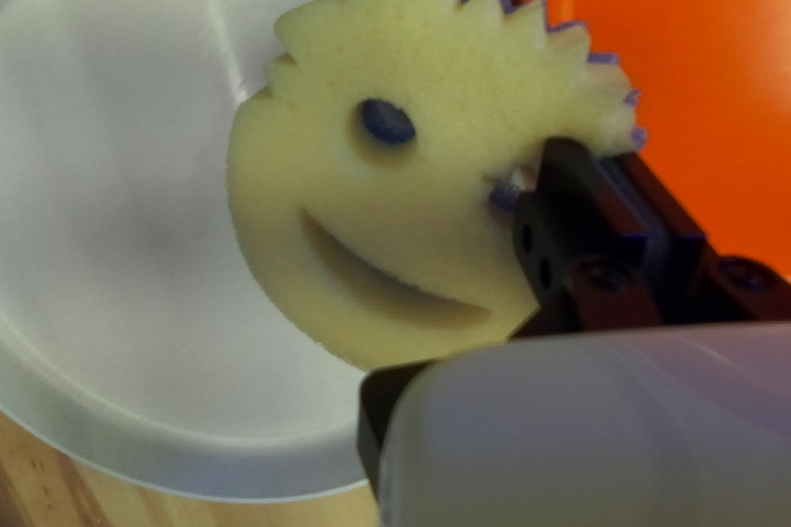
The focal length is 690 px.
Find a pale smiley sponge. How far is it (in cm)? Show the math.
Pixel: (331, 229)
Endpoints: (300, 329), (510, 3)
Size in pixels = sqrt((510 - 300)**2 + (329 - 3)**2) = 388 px
Physical size ~ 9.5 cm
Distance = focal length * physical size / size in pixels = 690 * 9.5 / 388 = 16.9 cm
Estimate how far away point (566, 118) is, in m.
0.145
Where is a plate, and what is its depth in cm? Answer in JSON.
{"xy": [85, 46], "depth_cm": 25.4}
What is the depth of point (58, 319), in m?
0.309
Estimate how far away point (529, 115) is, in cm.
14.7
